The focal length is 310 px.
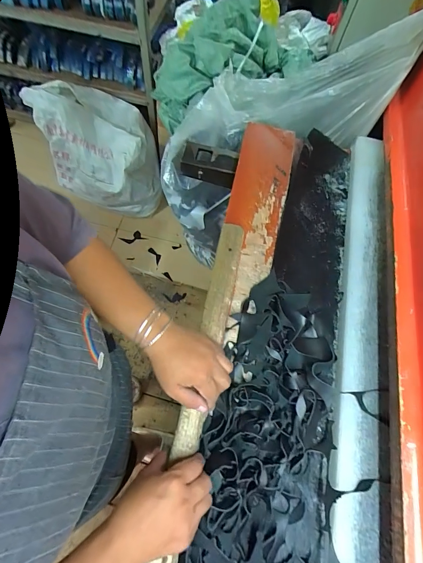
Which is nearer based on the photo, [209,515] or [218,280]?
[209,515]

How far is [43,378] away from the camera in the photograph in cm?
22.3

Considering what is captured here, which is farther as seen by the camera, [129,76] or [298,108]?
[129,76]

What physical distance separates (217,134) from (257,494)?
2.485ft

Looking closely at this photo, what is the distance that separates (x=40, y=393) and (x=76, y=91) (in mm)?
1451

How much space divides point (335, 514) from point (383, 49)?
791 millimetres

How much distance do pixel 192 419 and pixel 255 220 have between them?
370 mm

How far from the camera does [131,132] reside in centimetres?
136.0

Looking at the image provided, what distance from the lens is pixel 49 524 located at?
0.23 meters

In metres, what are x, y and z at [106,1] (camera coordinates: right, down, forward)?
(-0.362, -0.964, 1.050)

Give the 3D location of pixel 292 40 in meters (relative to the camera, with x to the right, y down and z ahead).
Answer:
(0.306, -0.909, 1.152)

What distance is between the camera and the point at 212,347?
1.384ft

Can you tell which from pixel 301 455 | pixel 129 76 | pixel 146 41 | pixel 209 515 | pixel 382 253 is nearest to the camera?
pixel 209 515

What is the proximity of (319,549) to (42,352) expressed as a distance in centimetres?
45.3

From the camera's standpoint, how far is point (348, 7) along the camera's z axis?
97.6 cm

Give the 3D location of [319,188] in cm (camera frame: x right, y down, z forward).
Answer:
(23.0, -19.9, 65.1)

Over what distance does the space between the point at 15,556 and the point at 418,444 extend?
0.44 m

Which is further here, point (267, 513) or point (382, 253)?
point (382, 253)

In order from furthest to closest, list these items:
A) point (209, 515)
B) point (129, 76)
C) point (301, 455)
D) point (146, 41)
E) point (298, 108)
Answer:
point (129, 76)
point (146, 41)
point (298, 108)
point (301, 455)
point (209, 515)

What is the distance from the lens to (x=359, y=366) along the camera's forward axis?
1.576ft

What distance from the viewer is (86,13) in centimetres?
111.0

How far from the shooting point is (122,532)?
0.32 metres

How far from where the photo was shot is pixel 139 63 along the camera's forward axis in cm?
126.9
